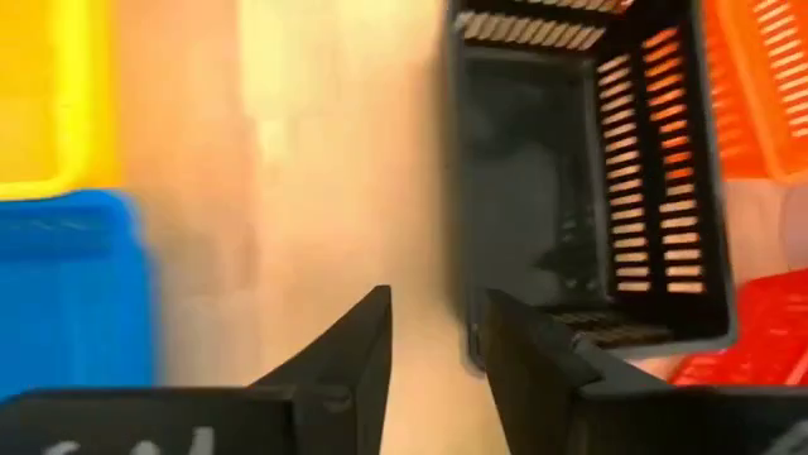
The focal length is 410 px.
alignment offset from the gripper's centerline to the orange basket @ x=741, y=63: Right: 0.145 m and up: 0.062 m.
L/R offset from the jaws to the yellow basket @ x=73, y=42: Left: 0.106 m.
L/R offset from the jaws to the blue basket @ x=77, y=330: Left: 0.134 m.
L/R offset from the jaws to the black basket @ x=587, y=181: Right: 0.088 m.
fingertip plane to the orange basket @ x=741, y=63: 0.104 m.
